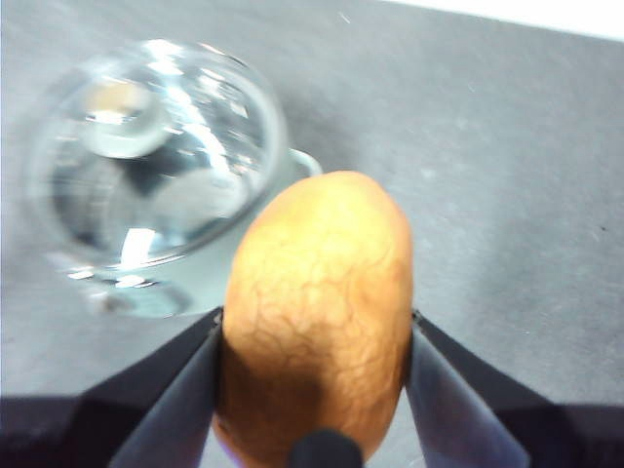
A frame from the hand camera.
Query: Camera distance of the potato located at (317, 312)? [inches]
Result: About 3.7 in.
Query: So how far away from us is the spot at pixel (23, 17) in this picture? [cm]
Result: About 71.7 cm.
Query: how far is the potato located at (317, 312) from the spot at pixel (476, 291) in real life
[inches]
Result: About 14.7 in.
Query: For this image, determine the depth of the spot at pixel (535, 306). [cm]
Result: About 41.9 cm.
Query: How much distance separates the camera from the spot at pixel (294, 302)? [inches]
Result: About 3.7 in.
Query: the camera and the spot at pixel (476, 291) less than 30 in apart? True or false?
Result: True.
